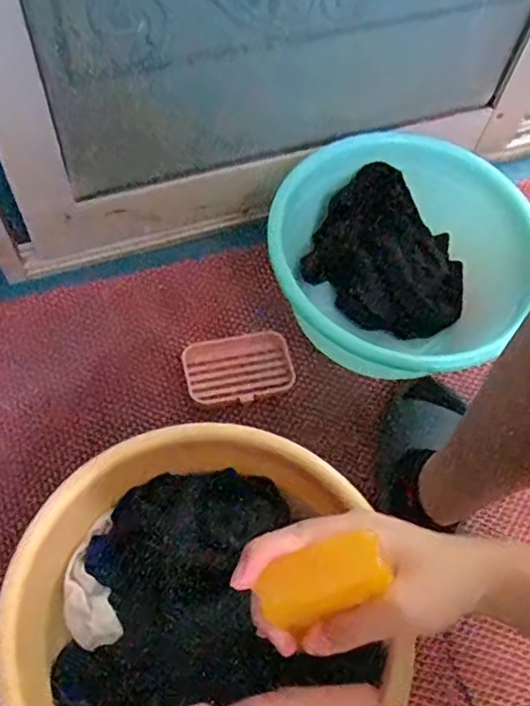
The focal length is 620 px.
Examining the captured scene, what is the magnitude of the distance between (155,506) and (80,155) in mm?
399

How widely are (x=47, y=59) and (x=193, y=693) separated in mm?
611

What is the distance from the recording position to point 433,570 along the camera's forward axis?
30.2 centimetres

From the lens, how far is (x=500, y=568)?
31.2 cm

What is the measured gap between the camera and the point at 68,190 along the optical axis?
2.413 ft

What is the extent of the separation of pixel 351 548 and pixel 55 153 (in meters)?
0.582

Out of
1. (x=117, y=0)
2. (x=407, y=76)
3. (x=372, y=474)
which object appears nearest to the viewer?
(x=117, y=0)

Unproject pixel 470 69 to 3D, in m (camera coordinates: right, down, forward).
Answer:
(0.259, -0.355, 0.830)

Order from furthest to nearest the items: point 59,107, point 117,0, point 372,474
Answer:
point 372,474
point 59,107
point 117,0

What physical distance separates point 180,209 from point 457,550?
60.8 centimetres

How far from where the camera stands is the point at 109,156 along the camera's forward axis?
723mm

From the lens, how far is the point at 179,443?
0.627m

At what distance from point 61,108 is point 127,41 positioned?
0.093m

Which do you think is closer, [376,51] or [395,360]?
[395,360]

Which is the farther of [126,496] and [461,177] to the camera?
[461,177]

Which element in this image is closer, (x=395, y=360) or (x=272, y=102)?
(x=395, y=360)

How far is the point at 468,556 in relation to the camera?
0.314 meters

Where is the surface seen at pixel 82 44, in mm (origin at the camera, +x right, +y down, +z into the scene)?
(-173, -289, 605)

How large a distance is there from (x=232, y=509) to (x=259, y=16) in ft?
1.685

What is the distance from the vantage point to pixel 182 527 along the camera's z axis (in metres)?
0.628

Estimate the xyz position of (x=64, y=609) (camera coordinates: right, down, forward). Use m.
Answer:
(-0.196, 0.251, 0.577)

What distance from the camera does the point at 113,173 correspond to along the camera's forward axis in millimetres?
746

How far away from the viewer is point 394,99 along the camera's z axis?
0.855 metres
